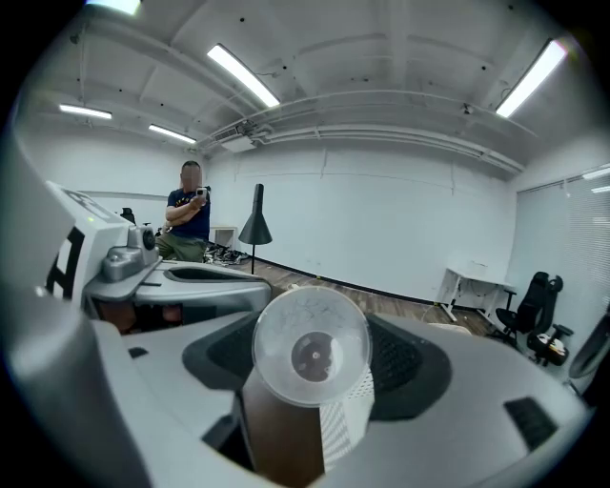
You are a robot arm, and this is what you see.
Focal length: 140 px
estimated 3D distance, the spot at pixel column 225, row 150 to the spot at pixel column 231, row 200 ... 5.8 feet
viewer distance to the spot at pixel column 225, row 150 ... 11.9 feet
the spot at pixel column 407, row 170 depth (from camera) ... 6.8 feet
